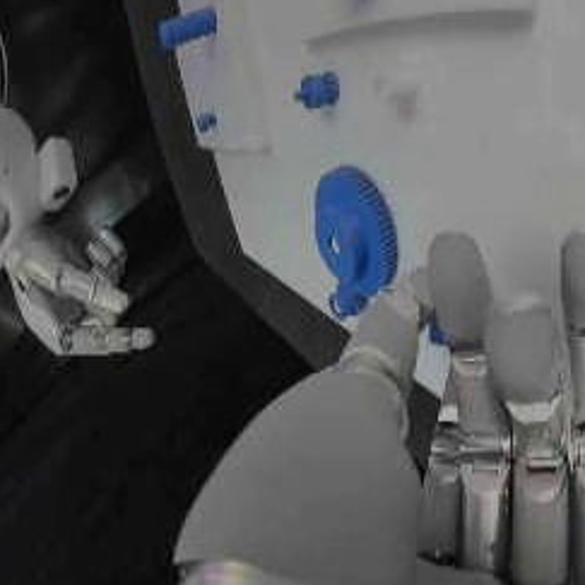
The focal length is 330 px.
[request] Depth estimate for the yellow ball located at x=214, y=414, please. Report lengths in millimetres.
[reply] There isn't a yellow ball in this view.
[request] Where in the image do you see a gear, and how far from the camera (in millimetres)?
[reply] x=359, y=229, 184 millimetres
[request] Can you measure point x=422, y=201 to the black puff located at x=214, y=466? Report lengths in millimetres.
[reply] I don't see a black puff.
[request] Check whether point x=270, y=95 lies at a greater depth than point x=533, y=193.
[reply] Yes
